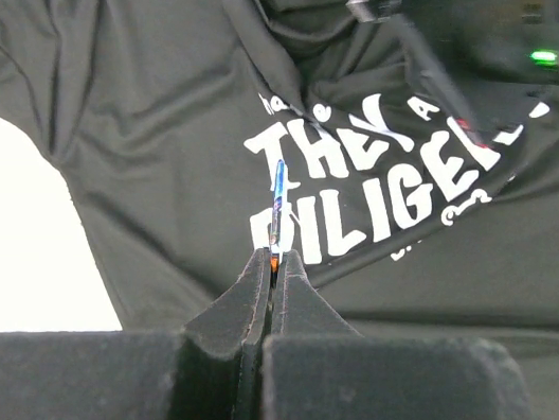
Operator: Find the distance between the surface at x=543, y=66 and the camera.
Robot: The camera sees the surface at x=543, y=66 at a depth of 12.5 cm.
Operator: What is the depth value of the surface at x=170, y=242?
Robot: The surface at x=170, y=242 sits 30.0 cm from the camera.
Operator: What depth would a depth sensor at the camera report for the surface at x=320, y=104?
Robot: Relative to the camera, the surface at x=320, y=104 sits at a depth of 28.0 cm.
